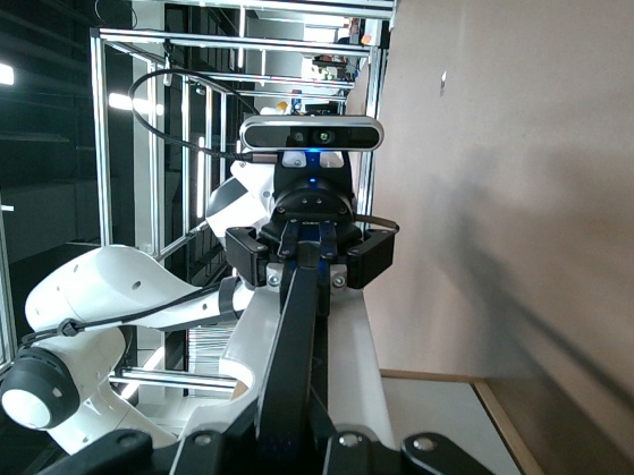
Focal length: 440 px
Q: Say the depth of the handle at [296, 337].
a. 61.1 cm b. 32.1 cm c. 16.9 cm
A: c
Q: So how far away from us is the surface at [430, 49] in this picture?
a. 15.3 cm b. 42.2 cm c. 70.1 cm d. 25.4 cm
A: c
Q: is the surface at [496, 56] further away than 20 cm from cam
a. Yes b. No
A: a
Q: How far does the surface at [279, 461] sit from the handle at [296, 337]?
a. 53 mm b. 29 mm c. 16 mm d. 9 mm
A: a
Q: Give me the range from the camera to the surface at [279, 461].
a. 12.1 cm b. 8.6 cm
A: a
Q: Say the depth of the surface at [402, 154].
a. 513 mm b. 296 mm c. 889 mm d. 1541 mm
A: c
